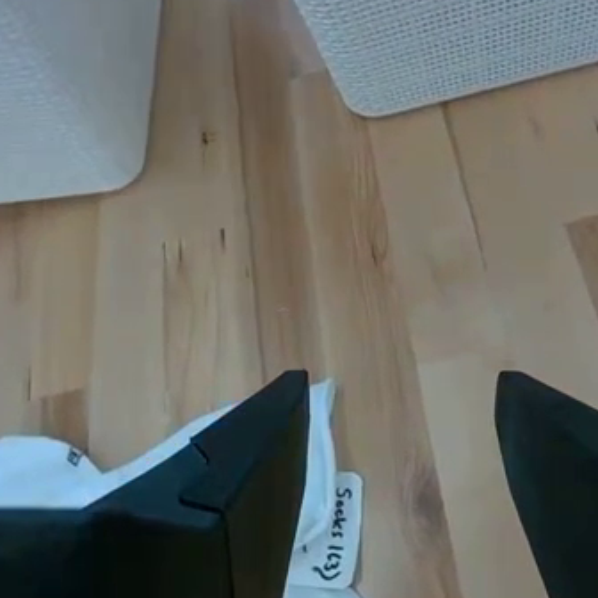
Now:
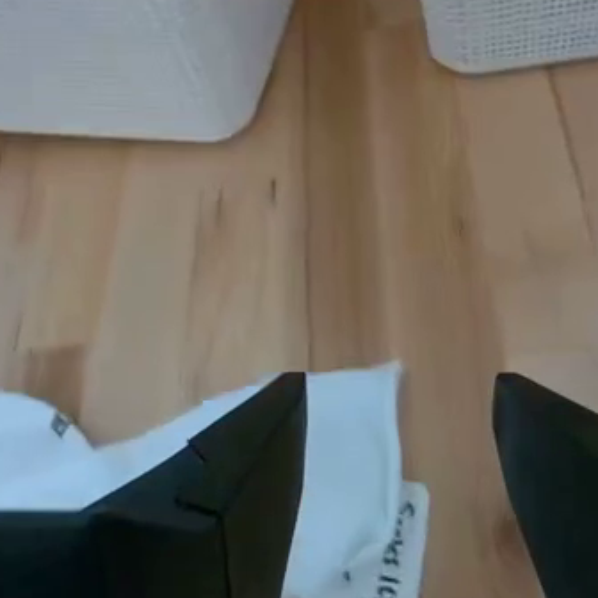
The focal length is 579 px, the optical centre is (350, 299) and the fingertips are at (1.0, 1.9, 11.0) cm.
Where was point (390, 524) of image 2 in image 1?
[330, 505]
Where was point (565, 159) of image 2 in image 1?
[459, 187]
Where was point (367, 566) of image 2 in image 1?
[319, 539]
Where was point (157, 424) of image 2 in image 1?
[151, 446]
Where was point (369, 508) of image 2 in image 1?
[314, 493]
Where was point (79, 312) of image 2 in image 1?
[75, 359]
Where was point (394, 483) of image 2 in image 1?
[330, 473]
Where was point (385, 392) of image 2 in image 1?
[321, 401]
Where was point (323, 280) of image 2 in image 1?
[269, 312]
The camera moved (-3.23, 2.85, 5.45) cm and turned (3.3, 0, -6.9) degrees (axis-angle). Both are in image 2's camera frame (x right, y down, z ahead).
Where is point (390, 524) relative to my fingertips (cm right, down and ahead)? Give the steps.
Same point in image 1: (330, 505)
Lens distortion: small
Corrected for the turn = (330, 505) rotated by (-3.3, 0, 6.9) degrees = (302, 539)
Parallax in x = 302 - 390 = -88 px
Pixels from centre = 302 - 350 = -48 px
Depth = (focal length * move right - pixels from centre * move ahead) / parallax = (579 * (-3.23) - (-48) * 5.45) / (-88) = (-1870.17 - (-261.6)) / (-88) = -1608.57 / (-88) = 18.3 cm
Right of the camera = (x - centre x) * depth / focal length = (390 - 350) * 18.3 / 579 = 1.3 cm
Down from the camera = (y - centre y) * depth / focal length = (524 - 299) * 18.3 / 579 = 7.1 cm
Offset = (right, down, depth) - fingertips = (1.3, 7.1, 18.3) - (1.0, 1.9, 11.0) = (0.3, 5.2, 7.3) cm
Between the fingers? no
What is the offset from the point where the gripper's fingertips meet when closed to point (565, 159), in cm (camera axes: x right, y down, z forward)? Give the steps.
Same point in image 1: (459, 187)
Lens distortion: small
Corrected for the turn = (459, 187) rotated by (-3.3, 0, 6.9) degrees = (469, 235)
Parallax in x = 469 - 565 = -96 px
Pixels from centre = 469 - 350 = 119 px
Depth = (focal length * move right - pixels from centre * move ahead) / parallax = (579 * (-3.23) - 119 * 5.45) / (-96) = (-1870.17 - 648.55) / (-96) = -2518.72 / (-96) = 26.2 cm
Right of the camera = (x - centre x) * depth / focal length = (565 - 350) * 26.2 / 579 = 9.7 cm
Down from the camera = (y - centre y) * depth / focal length = (159 - 299) * 26.2 / 579 = -6.3 cm
Offset = (right, down, depth) - fingertips = (9.7, -6.3, 26.2) - (1.0, 1.9, 11.0) = (8.7, -8.2, 15.2) cm
Between the fingers? no
